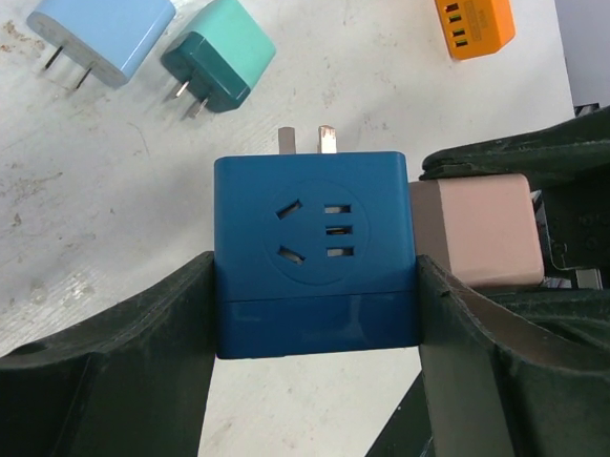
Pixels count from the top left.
Which way does the blue cubic plastic socket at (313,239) have to go in the picture to reach the light blue plug at (103,15)? Up or down? Up
For the blue cubic plastic socket to reach the teal plug at (221,53), which vertical direction in the image does it need to move? Up
Given that the teal plug at (221,53) won't move, must the light blue plug at (103,15) go left or right to reach it? Right
The teal plug at (221,53) is where the blue cubic plastic socket needs to go. Does it have to move closer to the camera or farther from the camera? Farther
Toward the teal plug at (221,53): must the blue cubic plastic socket shift left or right in the frame? Left
Is the blue cubic plastic socket too wide for gripper fingers that max out at 2.7 cm? Reply YES or NO. YES
Is the teal plug at (221,53) too wide to go between the gripper's fingers at their full opening of 3 cm? Reply YES or NO. YES
